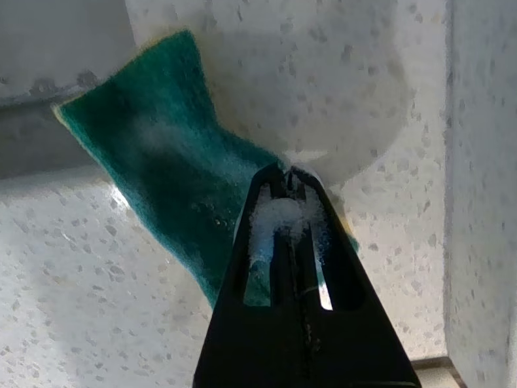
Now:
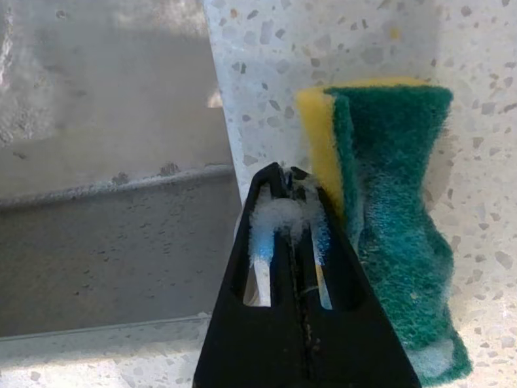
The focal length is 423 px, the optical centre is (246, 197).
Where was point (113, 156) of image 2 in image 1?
[32, 64]
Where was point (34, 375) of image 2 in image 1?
out of view
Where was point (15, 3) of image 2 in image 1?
out of view
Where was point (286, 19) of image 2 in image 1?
out of view
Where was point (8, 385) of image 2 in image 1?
out of view
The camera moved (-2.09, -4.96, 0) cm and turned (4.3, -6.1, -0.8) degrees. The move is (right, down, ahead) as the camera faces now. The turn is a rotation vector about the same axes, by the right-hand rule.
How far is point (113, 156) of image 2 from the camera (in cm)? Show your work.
In image 1: (32, 64)
Lens distortion: small
Corrected for the turn = (32, 64) rotated by (-4.3, 6.1, 0.8) degrees = (91, 101)
Parallax in y = 101 − 156 = -55 px
Pixels from centre = 101 − 197 = -96 px
Depth = (focal length × move down − pixels from centre × move ahead) ÷ parallax = (423 × (-4.96) − (-96) × 0) ÷ (-55) = (-2098.08 − 0) ÷ (-55) = -2098.08 ÷ (-55) = 38.1 cm
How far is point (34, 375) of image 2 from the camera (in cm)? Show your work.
In image 1: out of view, so can't triangulate
Estimated depth ≈ 16.5 cm
